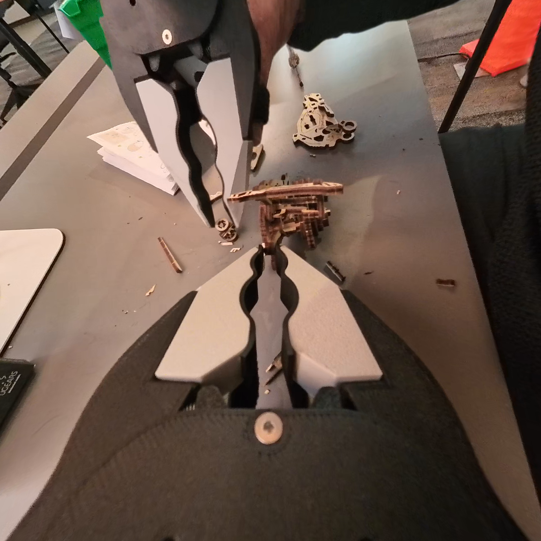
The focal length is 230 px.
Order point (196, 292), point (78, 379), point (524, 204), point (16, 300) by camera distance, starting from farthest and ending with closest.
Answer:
point (16, 300), point (78, 379), point (524, 204), point (196, 292)

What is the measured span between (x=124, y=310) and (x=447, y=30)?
221.6 cm

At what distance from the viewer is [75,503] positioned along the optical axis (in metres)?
0.04

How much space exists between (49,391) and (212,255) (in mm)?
170

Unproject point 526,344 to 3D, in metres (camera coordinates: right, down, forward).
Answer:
(0.141, 0.041, 0.125)

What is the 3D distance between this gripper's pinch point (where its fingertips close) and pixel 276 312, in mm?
50

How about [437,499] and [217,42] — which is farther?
[217,42]

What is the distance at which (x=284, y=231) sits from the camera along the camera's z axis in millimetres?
145

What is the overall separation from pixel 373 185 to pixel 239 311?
175 millimetres

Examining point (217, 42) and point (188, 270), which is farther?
point (188, 270)

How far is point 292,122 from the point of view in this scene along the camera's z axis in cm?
25.8

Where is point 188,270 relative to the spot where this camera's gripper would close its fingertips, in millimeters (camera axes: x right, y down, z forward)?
(-74, 15, 53)

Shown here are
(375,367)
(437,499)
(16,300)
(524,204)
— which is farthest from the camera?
(16,300)

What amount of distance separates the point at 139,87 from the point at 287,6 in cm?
11.5

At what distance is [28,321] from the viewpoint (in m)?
0.22

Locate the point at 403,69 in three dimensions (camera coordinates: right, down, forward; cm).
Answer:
(14.7, -22.4, 25.2)

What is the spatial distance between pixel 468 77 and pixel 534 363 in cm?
86.9

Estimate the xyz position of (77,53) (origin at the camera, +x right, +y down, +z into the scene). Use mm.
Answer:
(-486, -546, 572)

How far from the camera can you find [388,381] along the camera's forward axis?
0.06 m

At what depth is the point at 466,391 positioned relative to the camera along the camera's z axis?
0.409 ft

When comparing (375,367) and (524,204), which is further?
(524,204)

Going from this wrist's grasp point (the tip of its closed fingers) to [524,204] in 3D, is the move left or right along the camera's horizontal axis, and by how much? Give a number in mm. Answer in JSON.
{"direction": "right", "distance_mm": 167}

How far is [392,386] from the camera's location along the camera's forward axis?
61 millimetres

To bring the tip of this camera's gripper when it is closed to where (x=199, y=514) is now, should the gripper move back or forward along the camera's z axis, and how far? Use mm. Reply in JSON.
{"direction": "back", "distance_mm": 113}

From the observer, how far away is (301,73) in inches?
11.71

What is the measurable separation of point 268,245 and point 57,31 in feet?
17.76

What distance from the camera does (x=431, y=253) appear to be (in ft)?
0.53
